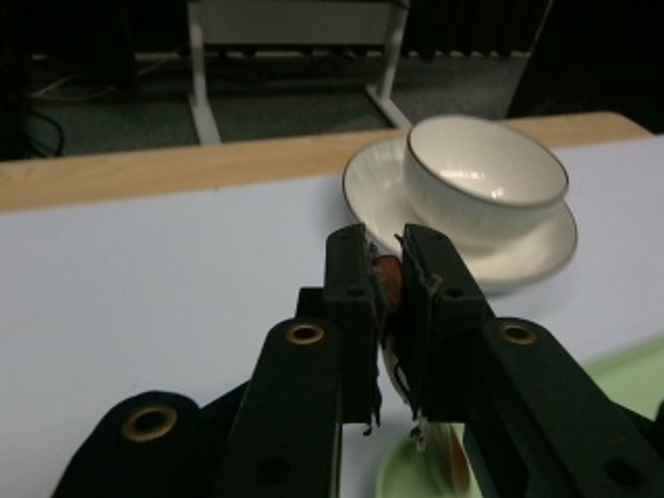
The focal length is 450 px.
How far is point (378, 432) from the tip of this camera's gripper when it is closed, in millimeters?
150

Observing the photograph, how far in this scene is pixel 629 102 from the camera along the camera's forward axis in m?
1.172

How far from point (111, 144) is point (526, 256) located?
145.7 cm

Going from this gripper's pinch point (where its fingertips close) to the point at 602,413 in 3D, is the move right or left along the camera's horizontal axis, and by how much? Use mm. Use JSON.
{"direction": "right", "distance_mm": 21}

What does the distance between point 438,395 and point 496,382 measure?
0.020 m

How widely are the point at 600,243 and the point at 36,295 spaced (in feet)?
1.373

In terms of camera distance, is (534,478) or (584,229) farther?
(584,229)

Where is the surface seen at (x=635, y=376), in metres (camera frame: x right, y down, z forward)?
(0.190, 0.080, 0.274)

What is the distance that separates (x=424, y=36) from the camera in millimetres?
2192

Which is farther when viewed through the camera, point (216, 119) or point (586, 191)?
point (216, 119)

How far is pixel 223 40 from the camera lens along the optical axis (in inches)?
62.17

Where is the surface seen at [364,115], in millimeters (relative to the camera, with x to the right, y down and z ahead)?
(129, -533, 1787)

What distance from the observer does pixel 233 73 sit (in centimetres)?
189.9

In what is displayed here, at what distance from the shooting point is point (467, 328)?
0.257 ft

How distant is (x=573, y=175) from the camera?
0.454 m

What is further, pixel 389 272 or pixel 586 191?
pixel 586 191

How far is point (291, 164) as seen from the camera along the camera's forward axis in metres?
0.437

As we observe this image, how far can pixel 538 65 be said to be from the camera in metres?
1.477

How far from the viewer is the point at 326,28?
68.00 inches

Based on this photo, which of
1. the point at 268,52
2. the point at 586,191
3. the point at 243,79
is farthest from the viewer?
the point at 268,52

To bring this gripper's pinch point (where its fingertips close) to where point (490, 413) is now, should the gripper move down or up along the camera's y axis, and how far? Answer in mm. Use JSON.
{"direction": "down", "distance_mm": 19}

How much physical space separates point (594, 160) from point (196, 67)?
1.393 metres

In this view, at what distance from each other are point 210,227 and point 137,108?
4.965ft

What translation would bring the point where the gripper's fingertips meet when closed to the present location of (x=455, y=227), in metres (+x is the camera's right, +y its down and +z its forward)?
(0.070, -0.021, 0.186)

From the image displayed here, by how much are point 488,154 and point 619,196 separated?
182 mm

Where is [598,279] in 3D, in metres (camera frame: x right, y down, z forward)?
(0.206, 0.023, 0.342)

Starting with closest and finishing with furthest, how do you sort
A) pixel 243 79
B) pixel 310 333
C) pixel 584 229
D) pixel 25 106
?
1. pixel 310 333
2. pixel 584 229
3. pixel 25 106
4. pixel 243 79
